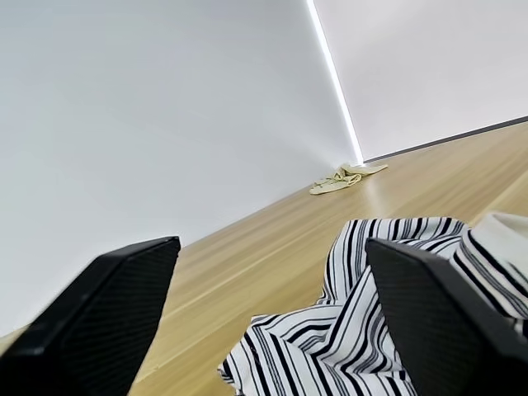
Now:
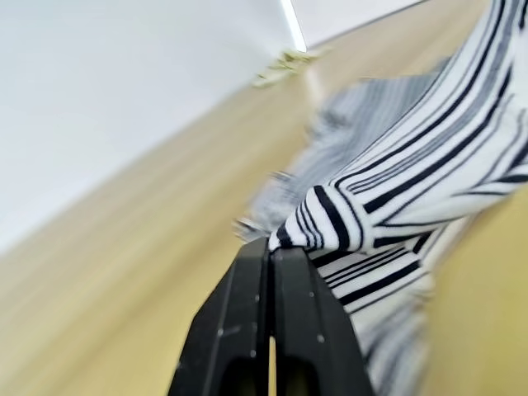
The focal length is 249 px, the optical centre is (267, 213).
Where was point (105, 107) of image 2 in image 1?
[171, 201]
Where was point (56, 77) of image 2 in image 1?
[139, 174]
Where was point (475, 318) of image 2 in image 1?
out of view
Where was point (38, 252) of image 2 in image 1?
hidden
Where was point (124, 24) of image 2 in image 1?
[205, 139]
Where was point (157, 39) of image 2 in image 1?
[229, 150]
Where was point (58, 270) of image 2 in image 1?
hidden
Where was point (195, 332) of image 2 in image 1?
on the gripper
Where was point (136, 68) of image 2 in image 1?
[206, 172]
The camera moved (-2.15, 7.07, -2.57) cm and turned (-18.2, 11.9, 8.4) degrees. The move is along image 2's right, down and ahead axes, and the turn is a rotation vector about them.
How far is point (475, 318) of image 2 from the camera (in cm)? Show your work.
Same point in image 1: out of view, so can't triangulate
Depth ≈ 12.8 cm
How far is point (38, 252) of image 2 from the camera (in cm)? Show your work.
Same point in image 1: hidden, so can't triangulate
Depth ≈ 44.3 cm
